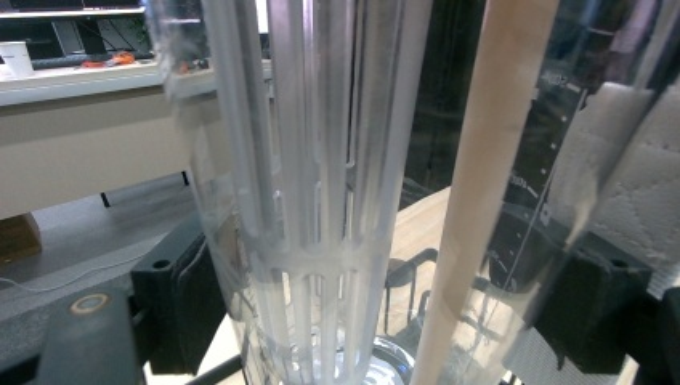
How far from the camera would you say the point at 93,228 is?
1619 millimetres

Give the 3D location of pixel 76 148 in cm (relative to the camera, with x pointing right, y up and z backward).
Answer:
(-89.8, 15.1, -117.4)

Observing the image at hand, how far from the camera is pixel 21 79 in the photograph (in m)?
1.015

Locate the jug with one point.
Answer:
(321, 199)

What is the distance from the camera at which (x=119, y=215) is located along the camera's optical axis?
5.648ft

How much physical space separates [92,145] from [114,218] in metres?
0.626

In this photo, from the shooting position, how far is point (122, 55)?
1256 millimetres

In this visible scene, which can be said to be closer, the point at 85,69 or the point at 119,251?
the point at 85,69

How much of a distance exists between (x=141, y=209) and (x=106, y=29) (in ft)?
2.756

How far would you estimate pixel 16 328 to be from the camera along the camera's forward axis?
110.7cm

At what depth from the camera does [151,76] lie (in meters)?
1.181

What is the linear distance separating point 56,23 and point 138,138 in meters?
0.766

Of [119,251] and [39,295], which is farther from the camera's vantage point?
[119,251]

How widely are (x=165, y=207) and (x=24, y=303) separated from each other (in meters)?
0.683

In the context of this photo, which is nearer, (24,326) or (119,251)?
(24,326)

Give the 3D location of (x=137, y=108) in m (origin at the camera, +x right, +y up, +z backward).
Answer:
(-0.717, 0.299, -1.221)

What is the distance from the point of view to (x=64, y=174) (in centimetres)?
119.5

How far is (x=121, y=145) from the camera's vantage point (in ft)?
4.102
